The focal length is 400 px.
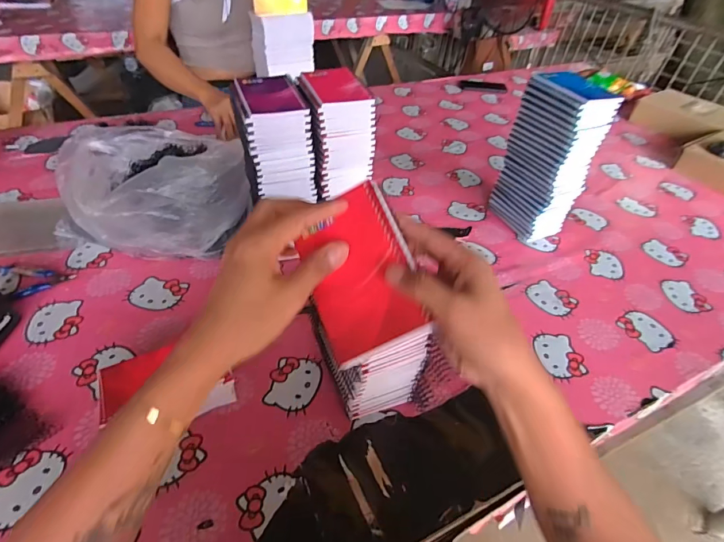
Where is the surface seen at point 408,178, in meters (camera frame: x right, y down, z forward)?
(0.116, -0.232, 1.007)

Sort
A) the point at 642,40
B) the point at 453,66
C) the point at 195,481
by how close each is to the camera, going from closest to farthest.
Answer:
the point at 195,481 → the point at 642,40 → the point at 453,66

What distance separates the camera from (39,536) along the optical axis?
0.782ft

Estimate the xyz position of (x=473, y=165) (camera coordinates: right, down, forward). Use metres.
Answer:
(0.299, -0.285, 1.083)

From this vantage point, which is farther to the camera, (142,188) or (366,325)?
(142,188)

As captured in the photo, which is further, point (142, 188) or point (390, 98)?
point (390, 98)

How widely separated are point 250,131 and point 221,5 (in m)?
0.83

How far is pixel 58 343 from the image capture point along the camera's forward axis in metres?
0.60

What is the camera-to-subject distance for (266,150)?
1.921 ft

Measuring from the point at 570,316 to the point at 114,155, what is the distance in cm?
94.0

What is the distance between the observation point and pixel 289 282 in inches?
11.53

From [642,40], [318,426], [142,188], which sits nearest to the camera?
[318,426]

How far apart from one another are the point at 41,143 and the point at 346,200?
1117mm

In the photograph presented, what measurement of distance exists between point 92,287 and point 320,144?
1.495 feet

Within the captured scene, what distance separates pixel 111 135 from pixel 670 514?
2.03m

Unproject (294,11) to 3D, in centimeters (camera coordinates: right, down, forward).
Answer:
(-17.4, -67.0, 104.1)

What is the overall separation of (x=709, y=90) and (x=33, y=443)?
6.942 feet

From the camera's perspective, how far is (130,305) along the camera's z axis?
0.66 m

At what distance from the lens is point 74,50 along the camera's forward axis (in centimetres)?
183.5

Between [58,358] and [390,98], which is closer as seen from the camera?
[58,358]

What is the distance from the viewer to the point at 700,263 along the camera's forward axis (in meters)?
0.84

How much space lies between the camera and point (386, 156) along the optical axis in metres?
1.08

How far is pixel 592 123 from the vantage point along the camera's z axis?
27.01 inches
